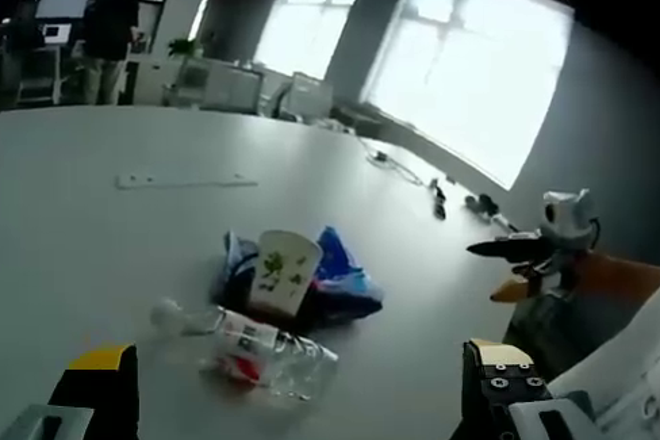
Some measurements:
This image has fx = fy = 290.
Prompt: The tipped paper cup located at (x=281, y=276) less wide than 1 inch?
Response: no

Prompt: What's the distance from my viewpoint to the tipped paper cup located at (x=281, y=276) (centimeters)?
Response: The camera is 28.9 centimeters from the tipped paper cup located at (x=281, y=276).

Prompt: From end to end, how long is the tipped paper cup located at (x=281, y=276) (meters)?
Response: 0.091 meters end to end.

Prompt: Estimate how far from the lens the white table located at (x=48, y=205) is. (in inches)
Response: That's 12.8 inches.

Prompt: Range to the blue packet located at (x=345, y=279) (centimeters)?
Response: 34.0 centimeters from the camera.

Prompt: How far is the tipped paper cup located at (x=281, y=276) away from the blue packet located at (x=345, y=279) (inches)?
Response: 3.6 inches or so.

